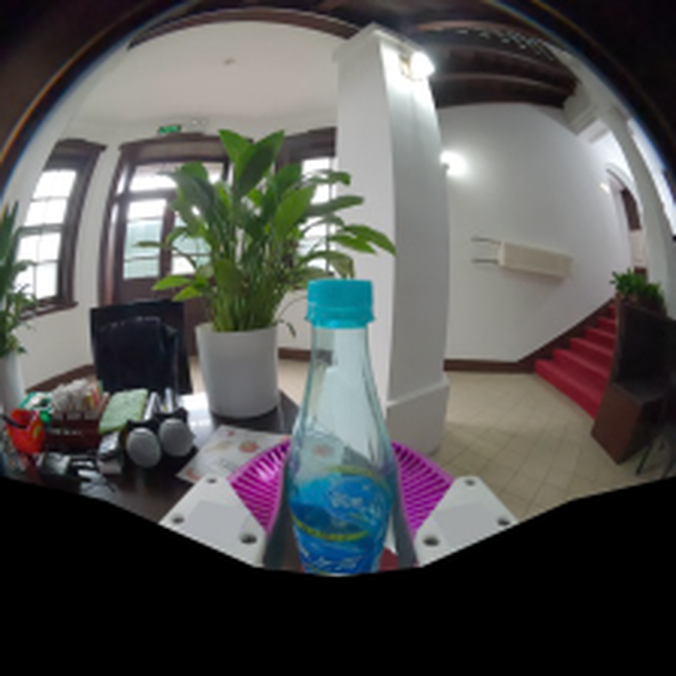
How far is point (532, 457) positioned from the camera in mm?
1111

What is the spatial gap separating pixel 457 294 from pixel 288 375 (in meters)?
2.13

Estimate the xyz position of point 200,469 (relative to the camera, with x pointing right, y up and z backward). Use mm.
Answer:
(-185, -177, -282)

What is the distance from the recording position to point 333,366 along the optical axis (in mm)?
99

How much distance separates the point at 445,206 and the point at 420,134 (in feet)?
1.33

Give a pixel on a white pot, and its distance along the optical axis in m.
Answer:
[239,372], 0.411 m

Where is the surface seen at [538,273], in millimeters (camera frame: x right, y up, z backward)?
(2373, 755, -2397)

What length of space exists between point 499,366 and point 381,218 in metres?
2.62

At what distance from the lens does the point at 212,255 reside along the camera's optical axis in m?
0.41

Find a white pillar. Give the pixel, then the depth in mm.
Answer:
(387, 212), 977 mm

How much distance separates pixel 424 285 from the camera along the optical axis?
1.10 meters

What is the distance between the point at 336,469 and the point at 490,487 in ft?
4.38

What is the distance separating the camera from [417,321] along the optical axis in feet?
3.67

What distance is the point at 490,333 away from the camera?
2.77 meters

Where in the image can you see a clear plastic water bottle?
(342, 454)

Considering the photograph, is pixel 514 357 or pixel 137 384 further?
pixel 514 357

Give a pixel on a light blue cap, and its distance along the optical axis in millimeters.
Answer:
(342, 303), 96 millimeters

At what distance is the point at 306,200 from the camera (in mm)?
379

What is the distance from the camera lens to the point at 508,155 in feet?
7.29

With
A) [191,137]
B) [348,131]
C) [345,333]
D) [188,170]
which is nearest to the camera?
[345,333]

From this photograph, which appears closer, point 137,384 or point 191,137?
point 137,384

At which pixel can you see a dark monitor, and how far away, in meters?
[137,342], 0.673 meters
